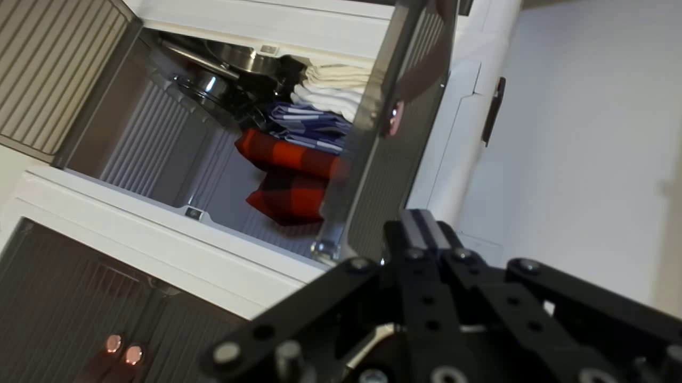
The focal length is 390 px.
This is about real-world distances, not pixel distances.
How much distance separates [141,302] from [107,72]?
28.8 centimetres

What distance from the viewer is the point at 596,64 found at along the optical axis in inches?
23.76

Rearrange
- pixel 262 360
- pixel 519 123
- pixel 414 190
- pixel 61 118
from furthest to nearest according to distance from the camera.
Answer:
pixel 519 123 → pixel 61 118 → pixel 414 190 → pixel 262 360

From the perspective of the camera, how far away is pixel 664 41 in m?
0.58

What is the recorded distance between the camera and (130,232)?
1.247 feet

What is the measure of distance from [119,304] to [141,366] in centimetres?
6.2

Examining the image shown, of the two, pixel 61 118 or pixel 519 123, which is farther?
pixel 519 123

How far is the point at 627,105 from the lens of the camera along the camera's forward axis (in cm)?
57.2

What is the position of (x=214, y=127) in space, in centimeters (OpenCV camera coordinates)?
(-23.4, -11.9, 72.0)

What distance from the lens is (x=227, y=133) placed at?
0.72 metres

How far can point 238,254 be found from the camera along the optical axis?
34.3 cm

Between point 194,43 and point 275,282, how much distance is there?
1.203 ft

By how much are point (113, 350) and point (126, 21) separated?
380mm

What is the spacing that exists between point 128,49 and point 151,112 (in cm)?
12.0

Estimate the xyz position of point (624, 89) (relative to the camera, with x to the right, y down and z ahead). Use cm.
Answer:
(41.9, -15.3, 58.0)

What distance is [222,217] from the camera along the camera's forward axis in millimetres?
677

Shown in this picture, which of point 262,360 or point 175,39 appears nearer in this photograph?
point 262,360

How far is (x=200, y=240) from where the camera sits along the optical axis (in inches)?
14.09

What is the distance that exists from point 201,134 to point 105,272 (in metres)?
0.38

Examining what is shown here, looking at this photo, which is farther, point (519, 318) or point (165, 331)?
point (165, 331)

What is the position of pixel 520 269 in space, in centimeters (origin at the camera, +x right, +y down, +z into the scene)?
(5.5, 2.4, 12.1)

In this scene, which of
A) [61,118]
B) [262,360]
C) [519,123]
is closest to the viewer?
[262,360]

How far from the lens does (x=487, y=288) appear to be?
10.4 cm
